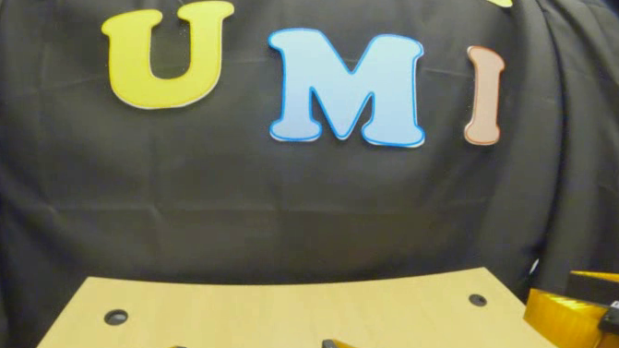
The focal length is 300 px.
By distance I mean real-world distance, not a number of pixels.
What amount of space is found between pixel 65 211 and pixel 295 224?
2.186 ft

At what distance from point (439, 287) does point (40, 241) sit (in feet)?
4.00

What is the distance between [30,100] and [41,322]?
2.935ft

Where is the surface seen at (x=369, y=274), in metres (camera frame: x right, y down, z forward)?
(0.188, 0.326, 0.815)

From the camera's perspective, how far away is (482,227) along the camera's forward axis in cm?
85.3

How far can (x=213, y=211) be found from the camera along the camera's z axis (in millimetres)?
722

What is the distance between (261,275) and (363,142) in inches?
19.41

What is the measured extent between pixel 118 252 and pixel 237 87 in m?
0.61

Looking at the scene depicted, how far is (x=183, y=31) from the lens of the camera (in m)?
0.61

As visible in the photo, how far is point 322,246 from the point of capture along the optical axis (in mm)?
789

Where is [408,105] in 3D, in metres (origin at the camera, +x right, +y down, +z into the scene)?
(0.260, -0.203, 0.721)

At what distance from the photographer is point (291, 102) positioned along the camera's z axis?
68.2 centimetres

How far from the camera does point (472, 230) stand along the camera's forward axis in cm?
84.5

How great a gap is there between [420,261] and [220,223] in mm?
600

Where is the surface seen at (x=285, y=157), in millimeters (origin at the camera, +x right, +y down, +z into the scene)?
(-59, -48, 738)

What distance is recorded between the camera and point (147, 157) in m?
0.67

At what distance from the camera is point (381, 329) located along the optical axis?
21.28 inches

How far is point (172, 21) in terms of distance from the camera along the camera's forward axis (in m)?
0.60
